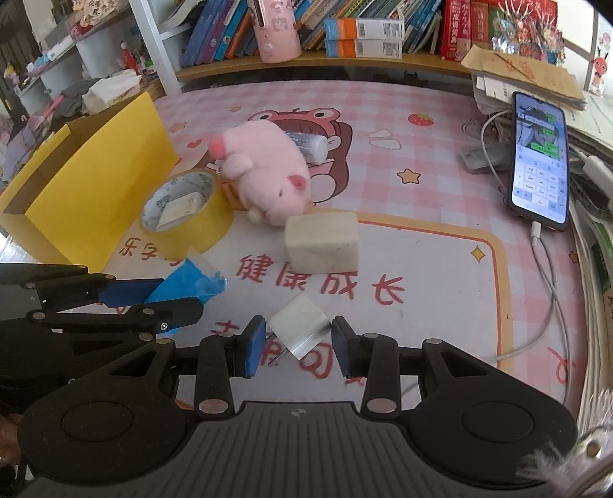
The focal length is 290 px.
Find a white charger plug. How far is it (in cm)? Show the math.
Location: (300, 325)
Endpoints: (275, 314), (308, 352)
Apparent span = √((308 - 275)² + (352 - 314)²) = 50 px
Real span ≈ 2.6 cm
Distance from the camera = focal length · real span / apparent span = 290 · 2.6 / 50 = 15.1 cm
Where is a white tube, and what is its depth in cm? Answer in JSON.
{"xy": [310, 145], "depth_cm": 28.8}
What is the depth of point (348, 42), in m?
0.418
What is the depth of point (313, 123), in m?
0.370
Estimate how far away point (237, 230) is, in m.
0.271
